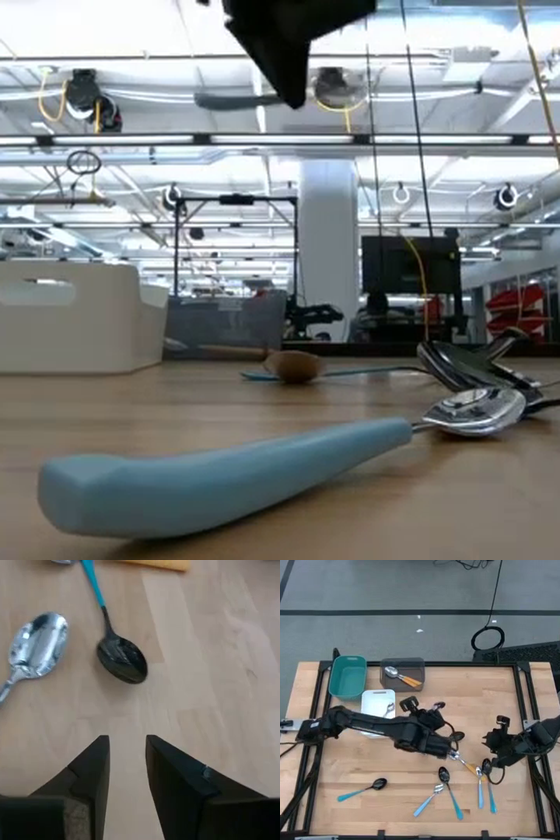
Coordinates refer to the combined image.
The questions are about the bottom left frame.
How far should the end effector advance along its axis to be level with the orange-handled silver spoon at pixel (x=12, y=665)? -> 10.8 centimetres
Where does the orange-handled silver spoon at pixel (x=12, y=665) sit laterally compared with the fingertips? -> Left: 8.5 centimetres
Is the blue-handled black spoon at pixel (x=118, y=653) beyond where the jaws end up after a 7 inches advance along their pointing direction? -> No
